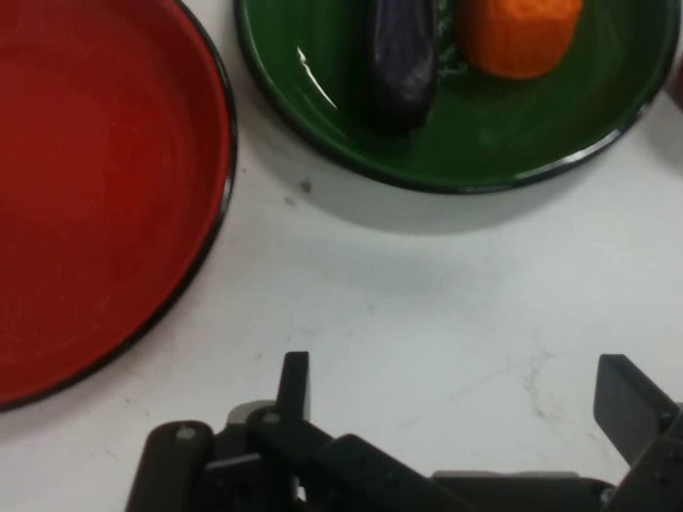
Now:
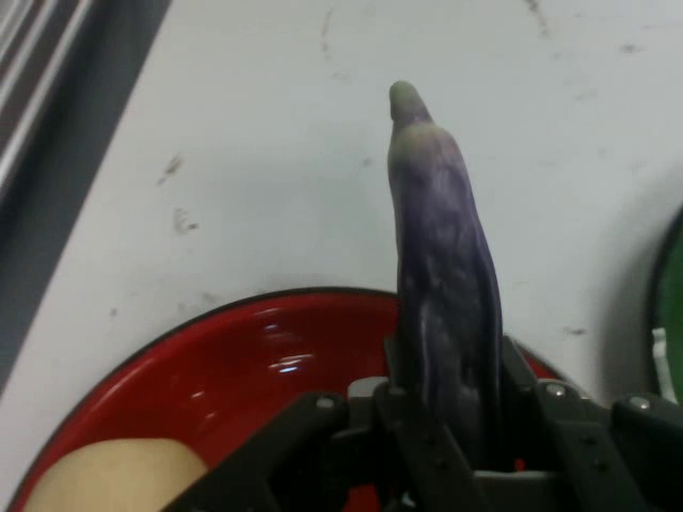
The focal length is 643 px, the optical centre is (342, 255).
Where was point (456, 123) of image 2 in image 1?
out of view
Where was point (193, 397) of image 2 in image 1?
out of view
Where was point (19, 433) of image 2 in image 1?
out of view
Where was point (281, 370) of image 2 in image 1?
out of view
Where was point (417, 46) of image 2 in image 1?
out of view
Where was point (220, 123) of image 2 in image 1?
out of view
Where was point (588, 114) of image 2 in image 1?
out of view
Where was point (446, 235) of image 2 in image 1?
out of view
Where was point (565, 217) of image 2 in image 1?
out of view
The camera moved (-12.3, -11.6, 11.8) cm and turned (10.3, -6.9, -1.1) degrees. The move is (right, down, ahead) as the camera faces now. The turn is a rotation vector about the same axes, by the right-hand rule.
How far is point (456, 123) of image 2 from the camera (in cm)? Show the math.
Same point in image 1: out of view, so can't triangulate
Estimated depth ≈ 33.2 cm
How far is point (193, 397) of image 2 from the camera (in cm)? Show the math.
Same point in image 1: out of view, so can't triangulate
Estimated depth ≈ 26.6 cm
